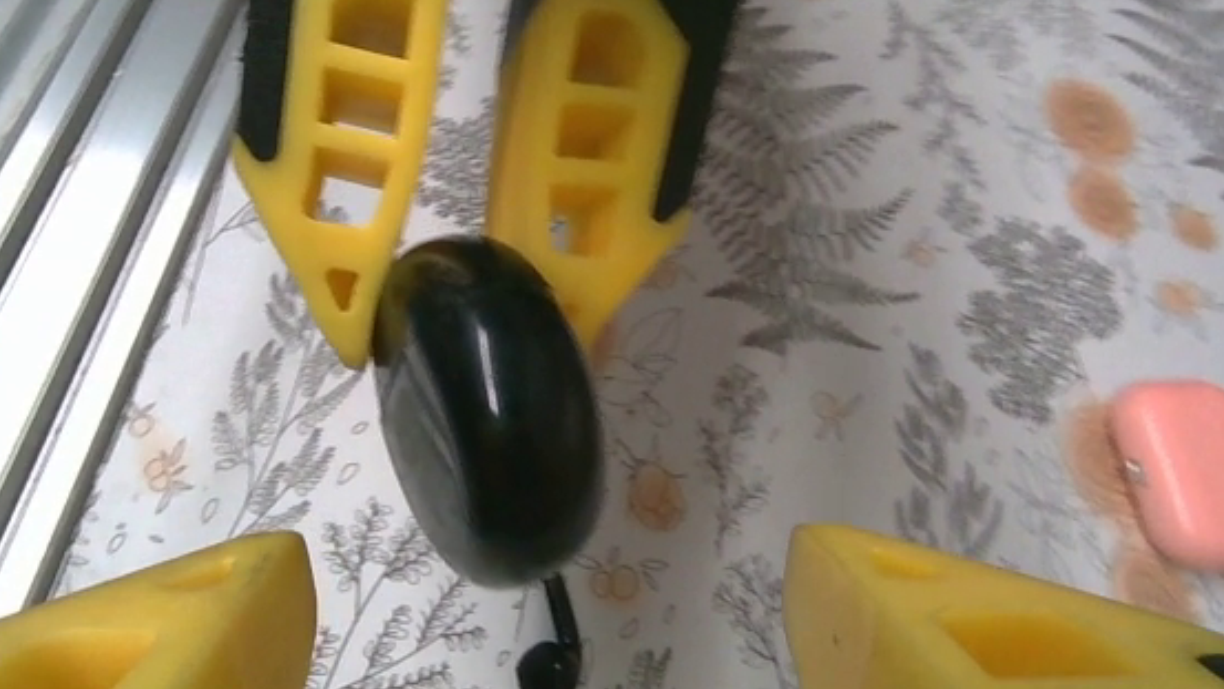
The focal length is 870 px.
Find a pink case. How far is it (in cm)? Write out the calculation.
Pixel: (1176, 428)
Edges: (1176, 382), (1176, 561)
Apparent span = 561 - 382 = 179 px
Actual span ≈ 5.6 cm
Depth = focal length × actual span / apparent span = 870 × 5.6 / 179 = 27.2 cm
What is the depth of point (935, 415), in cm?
28.1
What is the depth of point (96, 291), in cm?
25.1
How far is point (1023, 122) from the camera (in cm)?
34.8
